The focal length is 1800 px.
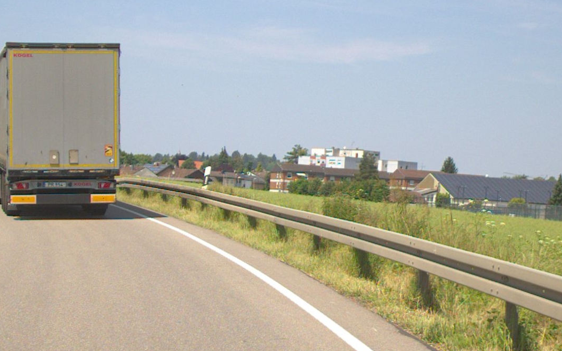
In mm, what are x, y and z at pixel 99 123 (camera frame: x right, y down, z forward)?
(-4010, -1149, 39666)

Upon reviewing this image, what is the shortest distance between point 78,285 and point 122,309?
133 inches

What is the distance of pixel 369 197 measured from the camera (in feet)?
118

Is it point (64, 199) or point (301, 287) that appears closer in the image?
point (301, 287)

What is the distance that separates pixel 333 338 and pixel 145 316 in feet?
9.00

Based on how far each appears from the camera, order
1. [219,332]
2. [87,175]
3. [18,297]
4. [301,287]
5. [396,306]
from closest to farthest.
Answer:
[219,332], [396,306], [18,297], [301,287], [87,175]

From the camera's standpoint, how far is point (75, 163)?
39633 millimetres

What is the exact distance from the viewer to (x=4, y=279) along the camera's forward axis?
22018mm

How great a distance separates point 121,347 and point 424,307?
4760mm

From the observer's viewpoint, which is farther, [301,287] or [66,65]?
[66,65]

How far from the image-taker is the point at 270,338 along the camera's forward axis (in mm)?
15108

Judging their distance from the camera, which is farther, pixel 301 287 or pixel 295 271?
pixel 295 271

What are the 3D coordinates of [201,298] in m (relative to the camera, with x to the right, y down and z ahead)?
(-0.85, 1.31, 19.31)

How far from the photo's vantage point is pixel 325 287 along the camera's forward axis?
2081 centimetres

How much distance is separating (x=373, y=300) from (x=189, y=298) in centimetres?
197

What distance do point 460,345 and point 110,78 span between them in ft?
85.1

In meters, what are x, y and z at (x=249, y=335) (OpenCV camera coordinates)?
(-0.27, 1.35, 15.32)

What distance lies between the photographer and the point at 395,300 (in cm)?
1849

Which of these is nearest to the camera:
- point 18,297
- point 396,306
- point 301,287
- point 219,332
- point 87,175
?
point 219,332

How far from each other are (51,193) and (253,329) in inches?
953

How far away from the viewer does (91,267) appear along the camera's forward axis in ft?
79.4

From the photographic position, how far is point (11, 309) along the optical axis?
1799 cm

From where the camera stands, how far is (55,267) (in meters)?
24.2
